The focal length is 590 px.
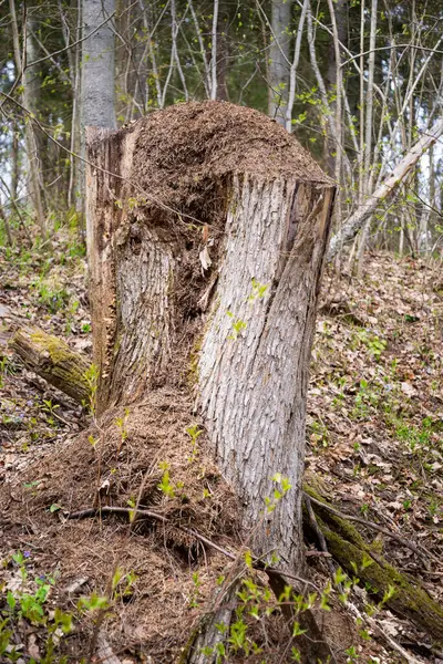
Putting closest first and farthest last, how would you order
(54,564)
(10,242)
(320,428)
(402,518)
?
(54,564)
(402,518)
(320,428)
(10,242)

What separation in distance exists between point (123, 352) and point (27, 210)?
6490 mm

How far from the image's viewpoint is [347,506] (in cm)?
448

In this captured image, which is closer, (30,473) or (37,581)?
(37,581)

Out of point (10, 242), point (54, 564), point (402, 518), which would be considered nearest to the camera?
point (54, 564)

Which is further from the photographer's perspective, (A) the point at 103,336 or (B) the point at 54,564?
(A) the point at 103,336

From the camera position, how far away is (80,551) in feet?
9.37

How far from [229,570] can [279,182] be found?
76.0 inches

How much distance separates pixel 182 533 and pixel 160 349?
1112mm

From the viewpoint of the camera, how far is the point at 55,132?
673 centimetres

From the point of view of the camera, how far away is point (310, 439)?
5.31 meters

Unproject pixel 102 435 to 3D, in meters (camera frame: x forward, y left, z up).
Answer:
(3.11, 0.63, -0.55)

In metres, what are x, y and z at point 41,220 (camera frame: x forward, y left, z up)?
(7.79, 2.39, 1.48)

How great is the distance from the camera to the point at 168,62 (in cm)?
1484

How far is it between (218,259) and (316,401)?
3033mm

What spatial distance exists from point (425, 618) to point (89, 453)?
220 centimetres

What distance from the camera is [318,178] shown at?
3.15 m

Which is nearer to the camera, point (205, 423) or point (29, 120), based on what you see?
point (205, 423)

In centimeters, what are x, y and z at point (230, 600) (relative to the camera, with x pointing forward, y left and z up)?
(252, -4, -115)

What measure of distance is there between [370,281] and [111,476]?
6.81 m

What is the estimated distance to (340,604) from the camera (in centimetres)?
319

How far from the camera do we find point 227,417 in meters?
3.06

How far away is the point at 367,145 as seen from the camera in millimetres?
8250
